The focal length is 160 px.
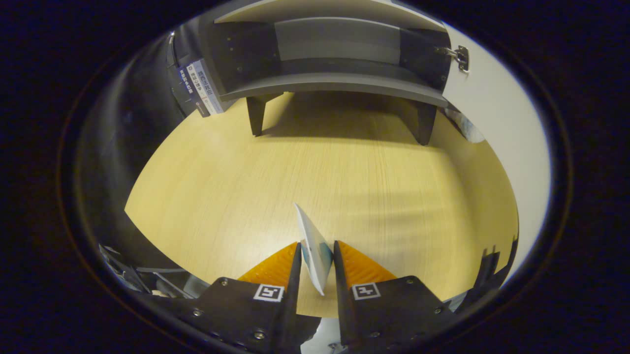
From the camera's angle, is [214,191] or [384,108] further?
[384,108]

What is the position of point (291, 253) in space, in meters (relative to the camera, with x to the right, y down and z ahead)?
(-0.023, 0.067, 0.122)

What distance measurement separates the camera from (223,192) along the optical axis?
22.8 cm

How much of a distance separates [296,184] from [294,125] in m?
0.153

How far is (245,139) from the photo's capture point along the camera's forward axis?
0.290m

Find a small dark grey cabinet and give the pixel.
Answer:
(334,54)

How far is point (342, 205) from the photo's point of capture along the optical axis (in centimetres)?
20.4

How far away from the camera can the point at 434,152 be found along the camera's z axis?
0.792ft

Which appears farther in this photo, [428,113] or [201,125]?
[201,125]

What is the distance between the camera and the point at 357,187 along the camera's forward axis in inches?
8.54

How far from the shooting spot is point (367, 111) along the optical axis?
1.019 feet

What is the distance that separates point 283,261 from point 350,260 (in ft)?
0.165

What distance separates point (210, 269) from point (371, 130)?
0.383 m

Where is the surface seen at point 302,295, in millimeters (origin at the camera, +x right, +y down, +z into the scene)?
(-19, 151, 144)

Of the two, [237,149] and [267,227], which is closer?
[267,227]

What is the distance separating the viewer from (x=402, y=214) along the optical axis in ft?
0.623

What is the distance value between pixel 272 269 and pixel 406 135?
1.043 feet

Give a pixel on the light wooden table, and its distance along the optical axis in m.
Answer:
[319, 167], 0.238 m

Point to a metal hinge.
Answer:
(460,56)

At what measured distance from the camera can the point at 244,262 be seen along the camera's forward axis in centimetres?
17.0
